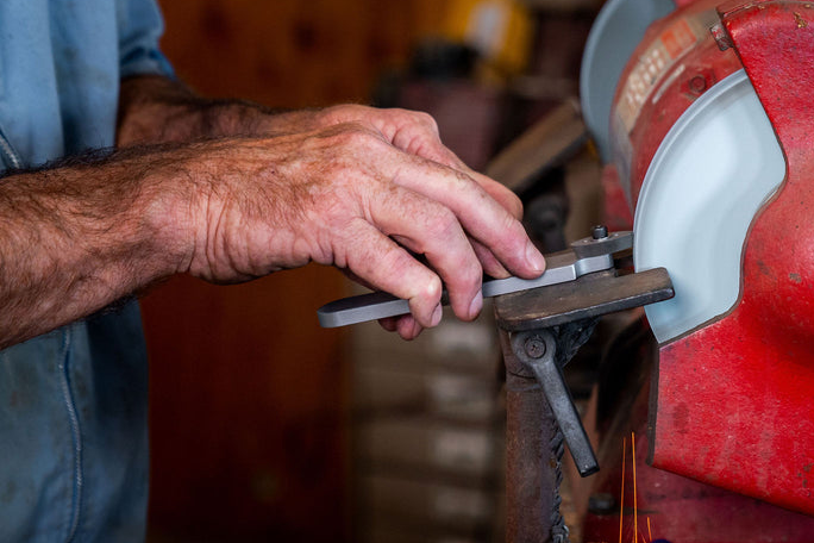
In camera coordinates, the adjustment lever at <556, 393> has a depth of 76.8 centimeters.
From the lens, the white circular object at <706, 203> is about 77.7 centimeters away.
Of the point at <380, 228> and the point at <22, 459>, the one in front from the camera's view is the point at <380, 228>.
